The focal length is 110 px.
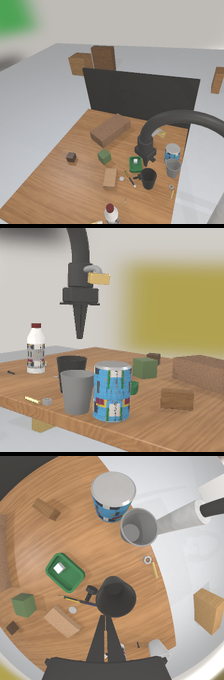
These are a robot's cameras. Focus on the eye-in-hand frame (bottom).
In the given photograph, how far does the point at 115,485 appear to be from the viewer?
0.14m

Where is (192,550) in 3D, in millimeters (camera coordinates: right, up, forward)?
(1094, 233, 1184)

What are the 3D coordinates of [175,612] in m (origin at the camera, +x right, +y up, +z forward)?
(0.936, -0.645, 1.322)

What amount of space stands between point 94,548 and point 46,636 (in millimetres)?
367

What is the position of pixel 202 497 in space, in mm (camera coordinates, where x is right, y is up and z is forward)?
(1434, 1088, 1045)

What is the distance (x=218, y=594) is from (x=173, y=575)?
139.9 cm

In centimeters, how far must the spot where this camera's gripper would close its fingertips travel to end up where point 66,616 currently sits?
19.6

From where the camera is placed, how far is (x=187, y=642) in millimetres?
1514

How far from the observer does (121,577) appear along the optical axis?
0.909 feet

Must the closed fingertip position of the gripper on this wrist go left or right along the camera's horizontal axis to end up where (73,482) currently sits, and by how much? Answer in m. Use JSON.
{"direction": "left", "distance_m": 0.093}

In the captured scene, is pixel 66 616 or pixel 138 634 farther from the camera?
pixel 138 634

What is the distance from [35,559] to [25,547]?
5.1cm

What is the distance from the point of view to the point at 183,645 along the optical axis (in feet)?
4.96

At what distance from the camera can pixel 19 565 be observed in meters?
0.25

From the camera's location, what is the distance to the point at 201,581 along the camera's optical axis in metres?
1.27

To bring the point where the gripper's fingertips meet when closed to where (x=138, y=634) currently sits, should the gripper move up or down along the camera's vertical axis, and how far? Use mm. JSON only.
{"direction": "down", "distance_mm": 155}

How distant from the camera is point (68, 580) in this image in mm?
267

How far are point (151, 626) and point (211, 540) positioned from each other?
5.892ft

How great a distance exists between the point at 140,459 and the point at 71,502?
61.75 inches

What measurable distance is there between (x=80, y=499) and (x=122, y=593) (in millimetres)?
264

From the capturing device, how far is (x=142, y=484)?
1012mm

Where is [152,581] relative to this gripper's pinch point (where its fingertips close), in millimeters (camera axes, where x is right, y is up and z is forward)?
(121, 32, 139)

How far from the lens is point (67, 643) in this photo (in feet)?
1.01

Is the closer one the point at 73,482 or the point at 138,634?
the point at 73,482
